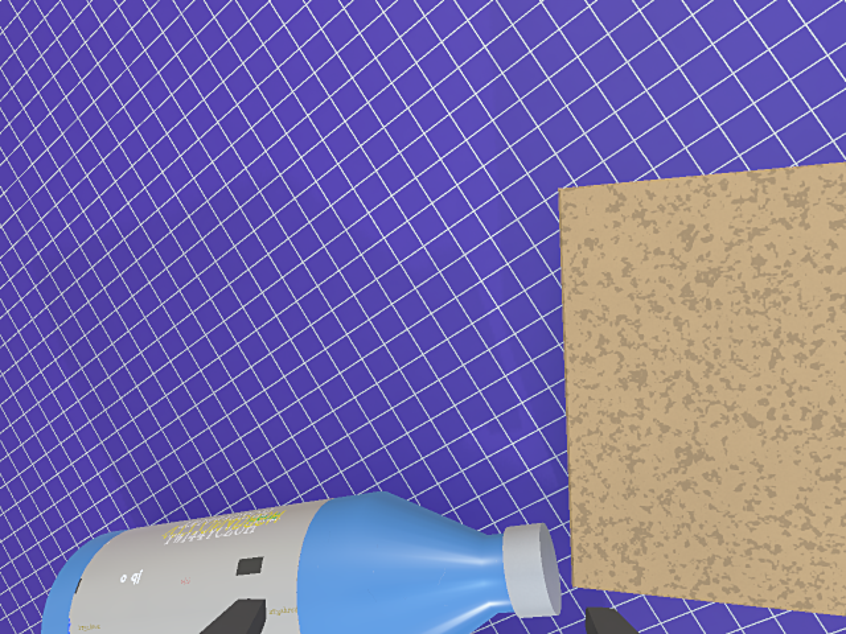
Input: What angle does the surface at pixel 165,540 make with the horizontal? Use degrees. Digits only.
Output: 73
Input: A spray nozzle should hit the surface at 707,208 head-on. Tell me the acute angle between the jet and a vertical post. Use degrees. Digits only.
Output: 0
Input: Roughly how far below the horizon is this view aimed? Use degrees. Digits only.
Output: 72
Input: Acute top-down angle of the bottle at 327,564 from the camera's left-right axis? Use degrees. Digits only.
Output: 15
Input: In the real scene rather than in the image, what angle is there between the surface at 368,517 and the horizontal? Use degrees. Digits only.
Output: 74
